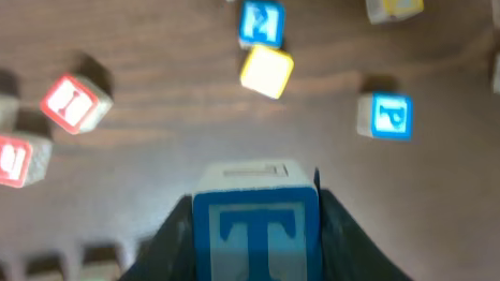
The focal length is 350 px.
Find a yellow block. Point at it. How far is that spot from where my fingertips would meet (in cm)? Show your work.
Where the fingertips would meet: pixel (248, 223), depth ~ 9.5 cm
Yellow block: pixel (267, 69), depth ~ 25.1 cm
Forward = object depth - fingertip depth = 25.1 - 9.5 = 15.6 cm
Right of the fingertips ~ 1.4 cm
Down from the fingertips ~ -5.4 cm
Total distance = sqrt(forward**2 + right**2 + down**2) = sqrt(15.6**2 + 1.4**2 + (-5.4)**2) = 16.6 cm
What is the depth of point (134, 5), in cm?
27.6
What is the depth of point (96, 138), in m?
0.273
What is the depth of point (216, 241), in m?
0.076
